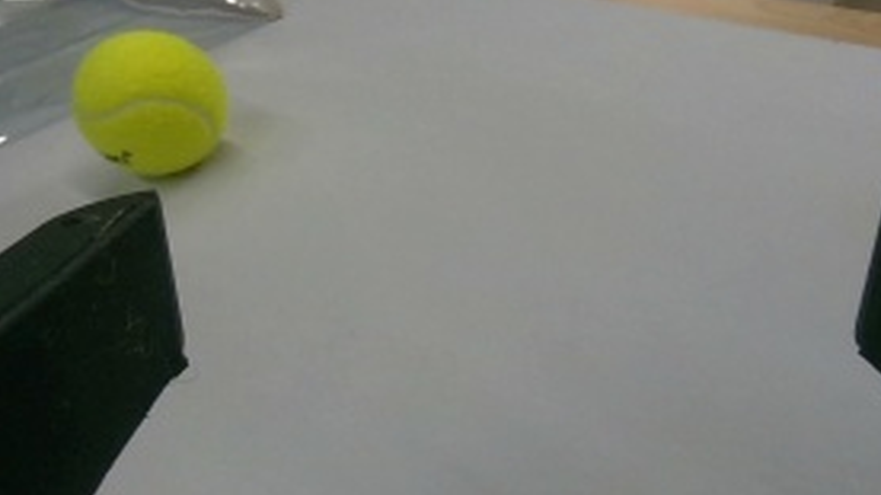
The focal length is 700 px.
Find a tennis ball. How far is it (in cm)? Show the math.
Position in the image: (151, 97)
Endpoints: (119, 160), (179, 41)
Size in the image = sqrt((179 - 119)^2 + (160 - 41)^2) = 133 px
Actual size ≈ 6.0 cm
Depth = focal length * actual size / size in the image = 700 * 6.0 / 133 = 31.6 cm
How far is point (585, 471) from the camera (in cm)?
19.1
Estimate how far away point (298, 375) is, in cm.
22.8
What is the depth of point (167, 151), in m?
0.311
